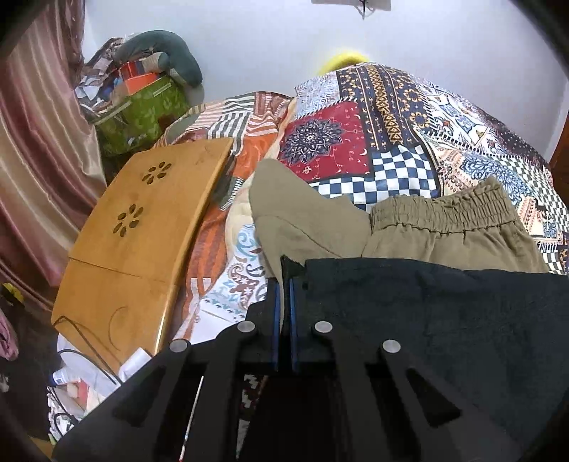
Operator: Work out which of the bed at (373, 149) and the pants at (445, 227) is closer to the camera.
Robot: pants
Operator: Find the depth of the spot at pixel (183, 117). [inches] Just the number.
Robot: 26.7
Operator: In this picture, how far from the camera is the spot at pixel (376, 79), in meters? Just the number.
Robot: 0.374
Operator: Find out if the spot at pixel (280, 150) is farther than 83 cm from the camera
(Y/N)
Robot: N.
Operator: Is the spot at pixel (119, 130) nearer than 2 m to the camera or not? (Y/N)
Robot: Y.
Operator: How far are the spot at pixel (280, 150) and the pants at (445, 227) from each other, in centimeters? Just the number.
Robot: 30.9
